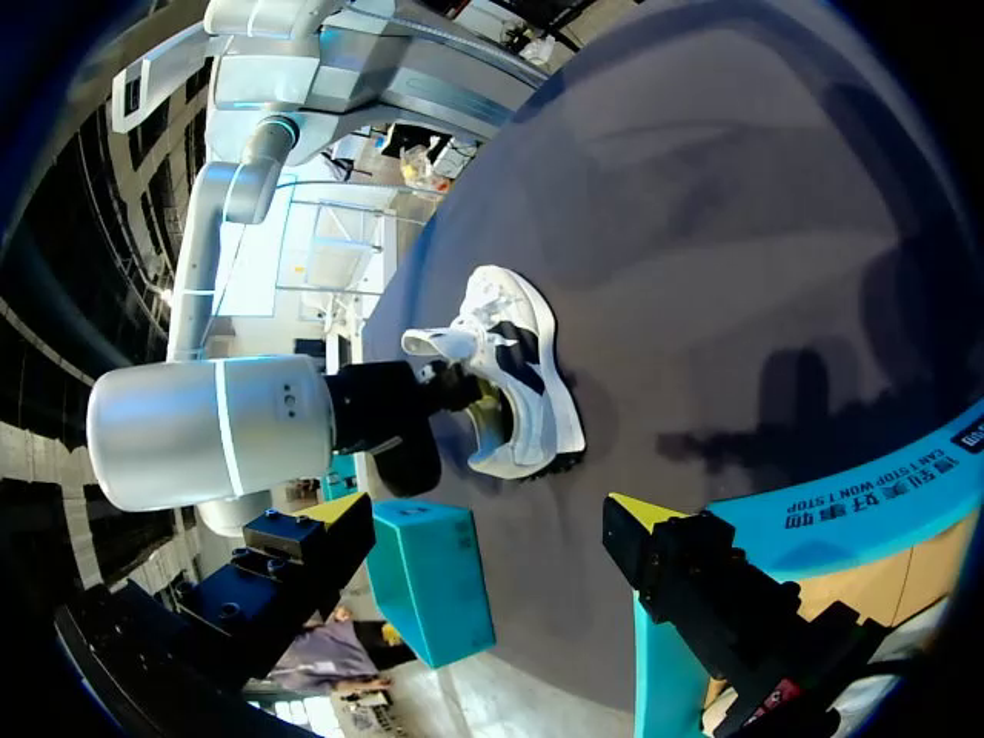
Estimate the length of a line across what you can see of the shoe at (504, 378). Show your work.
Physical size ≈ 20.9 cm
Opposite edges: (462, 303), (553, 463)
Apparent size = √((553 - 462)² + (463 - 303)²) = 184 px
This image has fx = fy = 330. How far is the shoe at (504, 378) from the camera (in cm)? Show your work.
Depth = focal length · physical size / apparent size = 330 · 20.9 / 184 = 37.5 cm
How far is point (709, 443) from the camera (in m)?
0.233
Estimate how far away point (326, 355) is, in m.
3.859
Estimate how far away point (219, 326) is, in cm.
382.3
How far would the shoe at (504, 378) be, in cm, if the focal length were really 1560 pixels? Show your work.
Depth = focal length · physical size / apparent size = 1560 · 20.9 / 184 = 177.2 cm
